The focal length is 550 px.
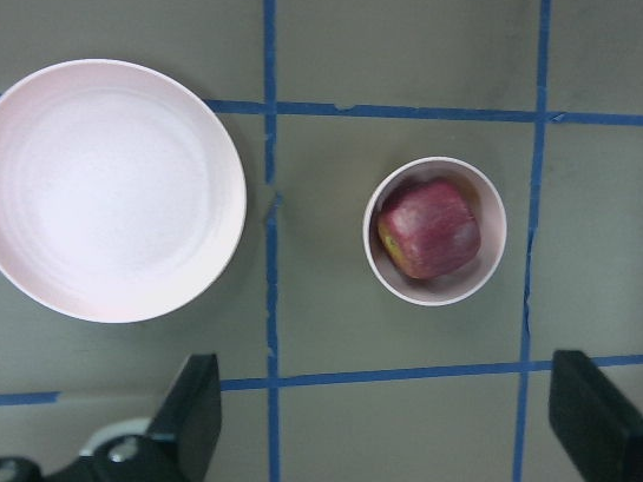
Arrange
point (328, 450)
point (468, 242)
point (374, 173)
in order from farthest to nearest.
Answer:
point (328, 450) → point (374, 173) → point (468, 242)

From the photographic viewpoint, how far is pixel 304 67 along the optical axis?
1.485 feet

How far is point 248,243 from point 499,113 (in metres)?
0.249

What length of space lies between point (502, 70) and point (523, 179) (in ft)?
0.328

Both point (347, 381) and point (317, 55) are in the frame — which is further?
point (347, 381)

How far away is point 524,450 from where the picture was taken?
1.784 feet

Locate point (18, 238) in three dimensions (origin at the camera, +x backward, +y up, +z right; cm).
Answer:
(-43.1, 0.2, -23.2)

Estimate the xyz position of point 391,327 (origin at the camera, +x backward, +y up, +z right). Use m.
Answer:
(-0.502, -0.079, 0.064)

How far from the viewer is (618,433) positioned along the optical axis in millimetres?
107

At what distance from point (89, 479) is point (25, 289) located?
1.232 feet

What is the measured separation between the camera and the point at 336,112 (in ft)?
1.519

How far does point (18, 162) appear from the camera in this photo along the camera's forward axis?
1.392 feet

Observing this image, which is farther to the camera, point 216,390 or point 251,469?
point 251,469

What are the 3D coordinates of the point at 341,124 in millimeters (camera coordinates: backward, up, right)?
(-465, 99, 17)

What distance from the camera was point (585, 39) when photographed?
0.485m

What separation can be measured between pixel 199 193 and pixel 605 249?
15.03 inches

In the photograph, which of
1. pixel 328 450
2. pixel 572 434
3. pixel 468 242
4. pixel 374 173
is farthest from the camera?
pixel 328 450

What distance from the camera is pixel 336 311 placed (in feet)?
1.613

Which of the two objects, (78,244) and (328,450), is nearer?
(78,244)

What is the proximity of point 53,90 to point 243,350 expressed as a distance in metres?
0.254

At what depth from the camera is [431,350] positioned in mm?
512

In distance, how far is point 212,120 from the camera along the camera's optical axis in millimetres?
420

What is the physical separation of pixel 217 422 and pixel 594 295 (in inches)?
18.92
